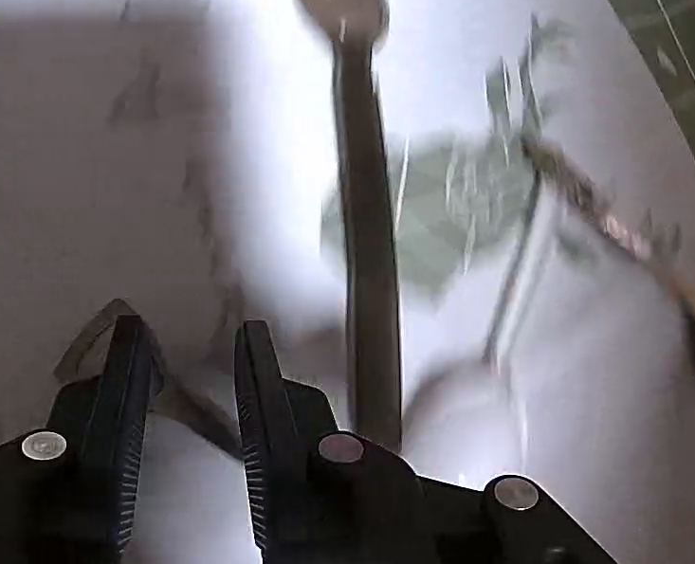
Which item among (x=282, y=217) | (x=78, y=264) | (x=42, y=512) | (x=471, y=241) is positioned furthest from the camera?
(x=471, y=241)

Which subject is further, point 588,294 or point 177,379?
point 588,294

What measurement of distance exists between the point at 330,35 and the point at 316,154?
0.138 feet

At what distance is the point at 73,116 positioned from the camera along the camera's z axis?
130 millimetres

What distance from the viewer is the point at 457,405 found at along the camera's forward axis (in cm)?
15.7

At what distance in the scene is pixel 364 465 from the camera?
80mm

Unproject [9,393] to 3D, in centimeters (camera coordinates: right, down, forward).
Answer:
(-7.2, 2.7, 11.1)

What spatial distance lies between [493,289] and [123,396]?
0.116 meters

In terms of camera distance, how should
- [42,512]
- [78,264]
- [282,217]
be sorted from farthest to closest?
1. [282,217]
2. [78,264]
3. [42,512]

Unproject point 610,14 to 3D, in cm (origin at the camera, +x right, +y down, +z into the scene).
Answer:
(14.0, -12.2, 25.0)

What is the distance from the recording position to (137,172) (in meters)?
0.135

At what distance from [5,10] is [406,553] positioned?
15.7cm

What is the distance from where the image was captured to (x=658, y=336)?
0.665 ft

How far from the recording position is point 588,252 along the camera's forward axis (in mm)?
195

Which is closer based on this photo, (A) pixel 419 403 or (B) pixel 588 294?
(A) pixel 419 403

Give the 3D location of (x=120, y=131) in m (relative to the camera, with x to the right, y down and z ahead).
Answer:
(-0.057, -0.038, 0.135)

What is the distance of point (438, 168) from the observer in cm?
17.4

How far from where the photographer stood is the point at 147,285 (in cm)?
13.0

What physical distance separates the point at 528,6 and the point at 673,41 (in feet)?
0.390

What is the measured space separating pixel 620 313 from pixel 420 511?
15.3 centimetres

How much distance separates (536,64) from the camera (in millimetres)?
210

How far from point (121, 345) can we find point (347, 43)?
118 mm

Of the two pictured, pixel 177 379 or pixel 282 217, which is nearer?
pixel 177 379
